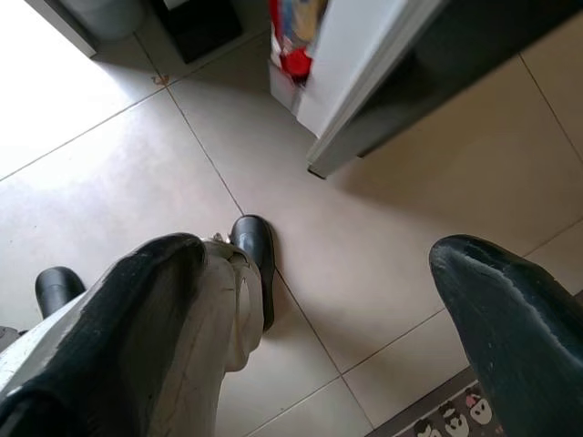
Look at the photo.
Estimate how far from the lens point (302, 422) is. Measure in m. Its depth is about 0.635 m.
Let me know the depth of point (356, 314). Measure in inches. Approximately 25.1 in.
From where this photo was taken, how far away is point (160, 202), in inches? 24.4 in, roughly.
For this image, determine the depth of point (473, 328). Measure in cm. 8.3 cm or so.
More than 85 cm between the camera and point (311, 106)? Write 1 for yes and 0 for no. 0
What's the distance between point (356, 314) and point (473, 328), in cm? Around 57.9 cm, point to point.
